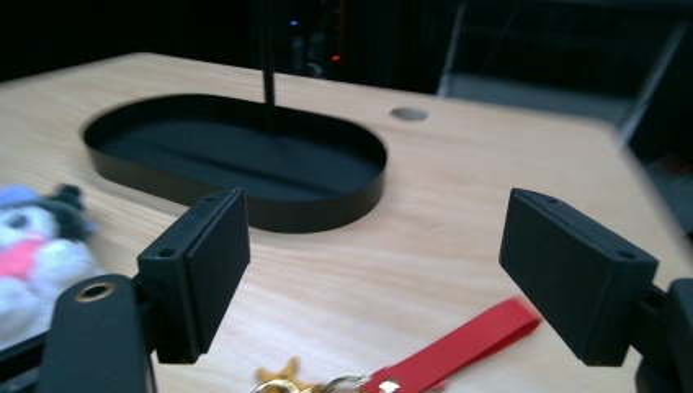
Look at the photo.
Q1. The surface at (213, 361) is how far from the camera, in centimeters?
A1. 17.5 cm

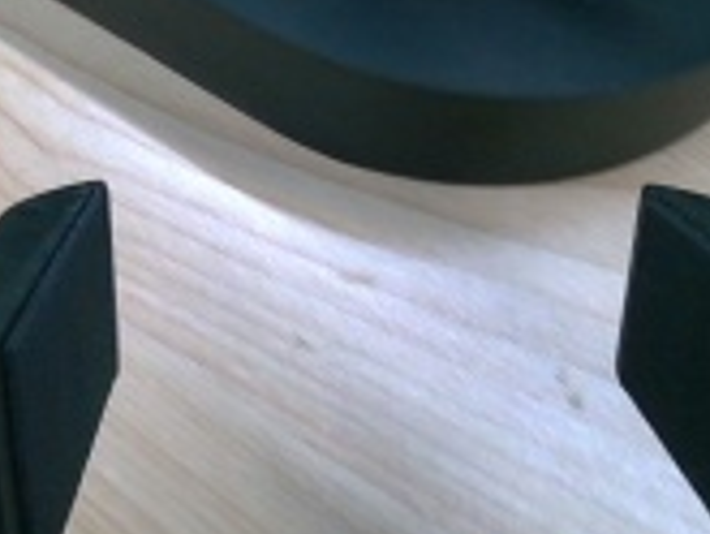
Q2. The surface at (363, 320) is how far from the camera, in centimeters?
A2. 16.6 cm

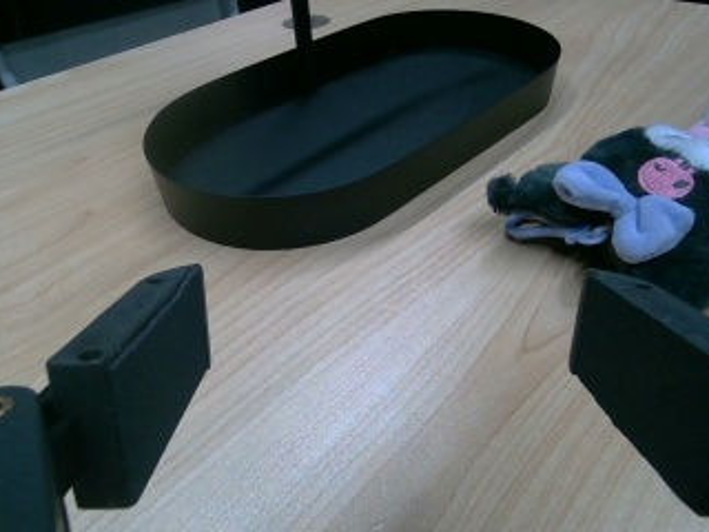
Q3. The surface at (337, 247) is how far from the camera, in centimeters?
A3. 23.0 cm

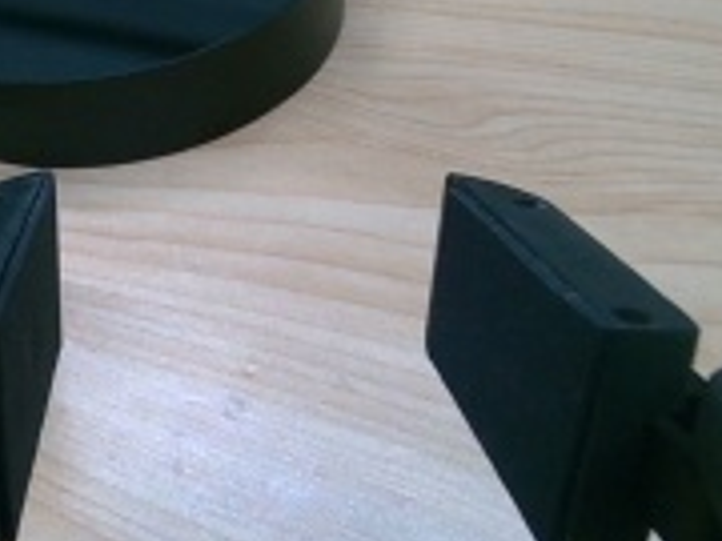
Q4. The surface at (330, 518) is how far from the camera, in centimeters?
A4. 16.7 cm

